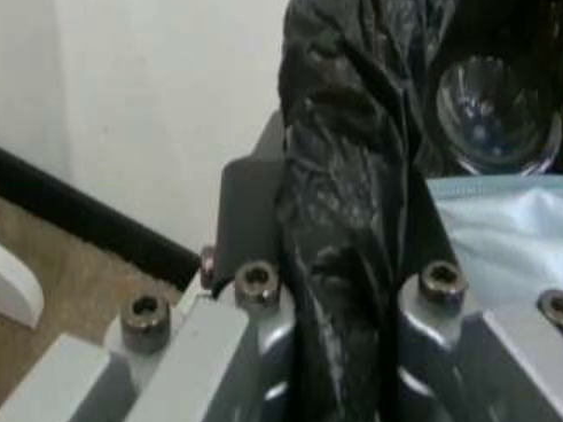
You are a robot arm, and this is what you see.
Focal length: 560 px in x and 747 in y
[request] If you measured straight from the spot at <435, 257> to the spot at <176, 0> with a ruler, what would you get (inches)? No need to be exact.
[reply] approx 19 in
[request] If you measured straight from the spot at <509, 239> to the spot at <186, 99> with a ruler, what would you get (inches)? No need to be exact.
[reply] approx 18 in
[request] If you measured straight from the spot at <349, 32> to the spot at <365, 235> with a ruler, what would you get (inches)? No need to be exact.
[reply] approx 1 in
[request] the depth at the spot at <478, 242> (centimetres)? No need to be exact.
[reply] 16 cm.
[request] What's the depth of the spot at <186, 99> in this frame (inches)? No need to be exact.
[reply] About 23 in.
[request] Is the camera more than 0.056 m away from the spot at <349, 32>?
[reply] Yep
